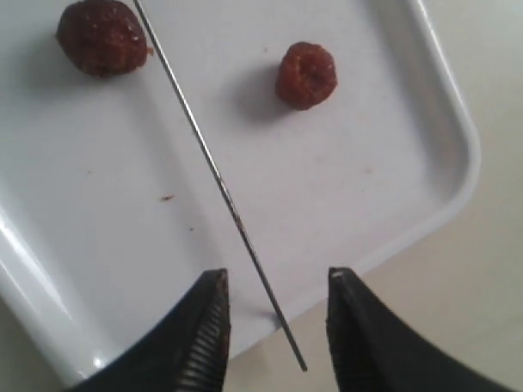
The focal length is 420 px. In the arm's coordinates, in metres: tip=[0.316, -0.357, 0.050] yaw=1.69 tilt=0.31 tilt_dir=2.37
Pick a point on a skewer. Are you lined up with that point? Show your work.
Skewer: at (224, 191)
Where the gripper would land: (242, 239)
Gap right in the image ≈ -0.007 m
Gap up in the image ≈ 0.021 m
Image right, in the arm's axes = (cos(yaw), sin(yaw)) = (cos(1.69), sin(1.69)) = (-0.119, 0.993)
Image up, in the arm's axes = (-sin(yaw), cos(yaw)) = (-0.993, -0.119)
Move = gap right · image right + gap up · image up = -0.007 · (-0.119, 0.993) + 0.021 · (-0.993, -0.119) = (-0.020, -0.009) m
New position = tip + move = (0.316, -0.357) + (-0.020, -0.009) = (0.296, -0.366) m
Length of the move = √((-0.020)² + (-0.009)²) = 0.022 m
Lined up (within 0.02 m)? 0.022 ≥ 0.02, so no
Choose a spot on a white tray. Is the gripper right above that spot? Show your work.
White tray: at (341, 182)
Where the gripper would land: (242, 239)
Gap right in the image ≈ 0.044 m
Gap up in the image ≈ 0.022 m
Image right, in the arm's axes = (cos(yaw), sin(yaw)) = (cos(1.69), sin(1.69)) = (-0.119, 0.993)
Image up, in the arm's axes = (-sin(yaw), cos(yaw)) = (-0.993, -0.119)
Move = gap right · image right + gap up · image up = 0.044 · (-0.119, 0.993) + 0.022 · (-0.993, -0.119) = (-0.027, 0.041) m
New position = tip + move = (0.316, -0.357) + (-0.027, 0.041) = (0.289, -0.316) m
Length of the move = √((-0.027)² + 0.041²) = 0.049 m
Lined up (within 0.02 m)? 0.049 ≥ 0.02, so no
